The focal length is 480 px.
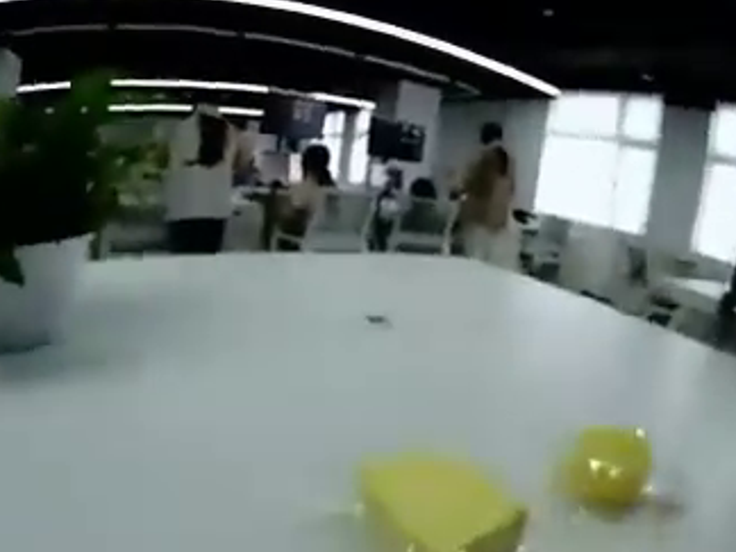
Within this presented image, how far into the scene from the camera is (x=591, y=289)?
4.597 m

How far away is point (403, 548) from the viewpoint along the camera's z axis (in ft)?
0.699

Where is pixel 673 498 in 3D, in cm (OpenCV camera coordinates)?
(25.3, 17.2, 30.5)

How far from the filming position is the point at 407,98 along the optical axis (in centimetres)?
597.1

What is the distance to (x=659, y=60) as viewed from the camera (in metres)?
3.540

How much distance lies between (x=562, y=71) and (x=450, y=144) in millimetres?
1903

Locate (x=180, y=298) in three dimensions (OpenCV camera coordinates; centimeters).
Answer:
(-29.5, 2.8, 71.9)

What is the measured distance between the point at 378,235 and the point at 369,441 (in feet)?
11.103

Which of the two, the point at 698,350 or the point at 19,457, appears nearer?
the point at 19,457

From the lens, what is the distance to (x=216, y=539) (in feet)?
0.776

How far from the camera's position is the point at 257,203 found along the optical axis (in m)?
3.216

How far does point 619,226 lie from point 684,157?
103.4cm

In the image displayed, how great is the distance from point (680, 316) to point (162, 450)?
7.992 ft

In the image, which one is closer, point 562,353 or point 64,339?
point 64,339

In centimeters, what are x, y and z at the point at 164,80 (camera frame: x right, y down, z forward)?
(-261.9, -264.3, 553.6)

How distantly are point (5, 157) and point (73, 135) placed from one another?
0.084 meters

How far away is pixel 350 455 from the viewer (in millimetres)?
344

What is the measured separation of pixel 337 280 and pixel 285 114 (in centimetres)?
270.0

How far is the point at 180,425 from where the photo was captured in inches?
14.02

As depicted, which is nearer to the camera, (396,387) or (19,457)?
(19,457)

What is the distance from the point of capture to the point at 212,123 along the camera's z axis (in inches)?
101.56

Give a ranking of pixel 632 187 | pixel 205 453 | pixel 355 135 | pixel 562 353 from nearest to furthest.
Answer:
pixel 205 453 → pixel 562 353 → pixel 632 187 → pixel 355 135

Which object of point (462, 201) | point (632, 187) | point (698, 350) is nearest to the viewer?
point (698, 350)
